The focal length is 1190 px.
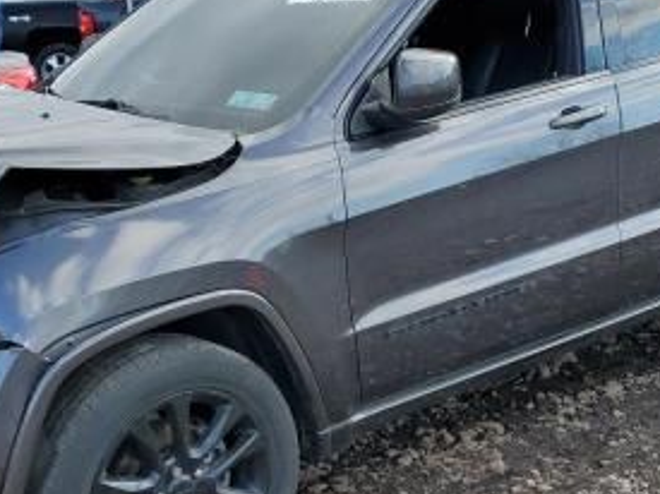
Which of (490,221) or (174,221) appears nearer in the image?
(174,221)

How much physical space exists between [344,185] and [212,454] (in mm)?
823

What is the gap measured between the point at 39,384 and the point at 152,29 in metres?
1.84

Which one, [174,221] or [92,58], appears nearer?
[174,221]

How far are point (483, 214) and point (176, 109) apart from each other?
3.26ft

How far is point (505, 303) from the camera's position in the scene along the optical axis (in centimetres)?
370

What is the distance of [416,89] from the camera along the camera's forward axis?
3310 mm

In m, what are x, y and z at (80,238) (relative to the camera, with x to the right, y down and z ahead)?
(-0.61, -0.02, 2.86)

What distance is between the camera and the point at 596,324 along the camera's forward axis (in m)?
4.06

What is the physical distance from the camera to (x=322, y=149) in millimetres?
3307

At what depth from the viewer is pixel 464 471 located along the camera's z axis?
4.03 meters

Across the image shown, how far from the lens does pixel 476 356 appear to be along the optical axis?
3.70 meters

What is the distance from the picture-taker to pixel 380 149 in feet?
11.2

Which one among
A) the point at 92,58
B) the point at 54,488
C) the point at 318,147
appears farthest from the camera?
the point at 92,58

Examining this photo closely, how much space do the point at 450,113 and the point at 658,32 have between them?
104 centimetres

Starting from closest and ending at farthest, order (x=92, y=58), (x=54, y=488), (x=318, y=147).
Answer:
(x=54, y=488) → (x=318, y=147) → (x=92, y=58)

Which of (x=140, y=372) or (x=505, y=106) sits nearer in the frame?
(x=140, y=372)

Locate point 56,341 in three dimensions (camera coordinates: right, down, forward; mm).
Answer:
(-639, 221, 2740)

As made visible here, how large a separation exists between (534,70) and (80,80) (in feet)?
5.10

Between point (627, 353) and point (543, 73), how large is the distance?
1.54 metres

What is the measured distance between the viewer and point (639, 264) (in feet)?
13.5

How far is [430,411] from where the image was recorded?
4.49 metres

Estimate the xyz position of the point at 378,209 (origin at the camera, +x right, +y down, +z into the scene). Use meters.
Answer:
(0.13, -0.10, 3.37)
